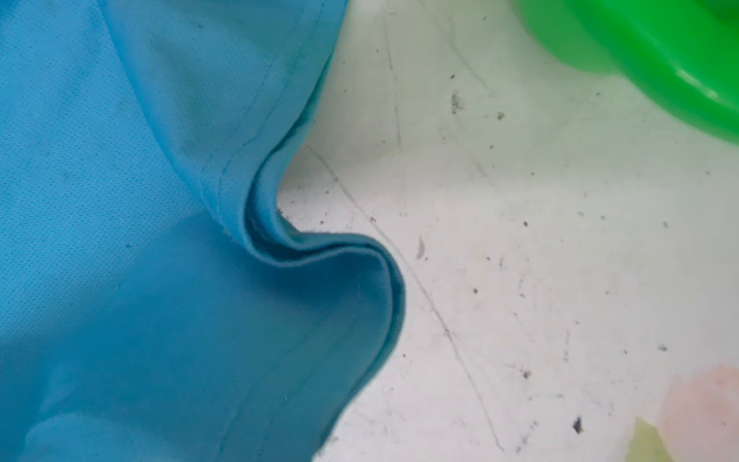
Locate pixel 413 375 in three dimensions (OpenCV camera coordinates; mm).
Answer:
(15, 52, 201)

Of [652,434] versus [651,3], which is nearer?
[651,3]

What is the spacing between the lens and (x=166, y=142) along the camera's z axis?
155mm

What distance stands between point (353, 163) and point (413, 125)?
0.089ft

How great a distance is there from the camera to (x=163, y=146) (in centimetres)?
15.7

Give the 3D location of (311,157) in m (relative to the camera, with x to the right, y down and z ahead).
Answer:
(-0.024, -0.027, 0.187)

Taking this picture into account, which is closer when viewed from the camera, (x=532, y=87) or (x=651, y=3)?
(x=651, y=3)

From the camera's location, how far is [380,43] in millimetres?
186

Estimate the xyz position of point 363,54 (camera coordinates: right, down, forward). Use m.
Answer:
(-0.003, -0.065, 0.186)

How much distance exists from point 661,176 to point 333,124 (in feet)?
0.408

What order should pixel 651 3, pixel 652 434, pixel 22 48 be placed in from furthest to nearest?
1. pixel 652 434
2. pixel 22 48
3. pixel 651 3

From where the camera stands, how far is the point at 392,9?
0.185 m

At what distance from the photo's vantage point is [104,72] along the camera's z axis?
0.167 m

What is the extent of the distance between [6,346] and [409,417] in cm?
16.5

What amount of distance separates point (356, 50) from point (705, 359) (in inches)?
6.71

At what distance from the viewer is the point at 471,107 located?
19.3 centimetres

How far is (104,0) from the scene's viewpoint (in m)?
0.155

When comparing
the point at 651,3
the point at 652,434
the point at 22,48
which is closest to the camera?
the point at 651,3

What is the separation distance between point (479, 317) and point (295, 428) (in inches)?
4.64

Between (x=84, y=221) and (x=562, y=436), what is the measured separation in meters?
0.202

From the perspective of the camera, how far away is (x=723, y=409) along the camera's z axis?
0.216 m

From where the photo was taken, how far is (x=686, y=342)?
212 mm
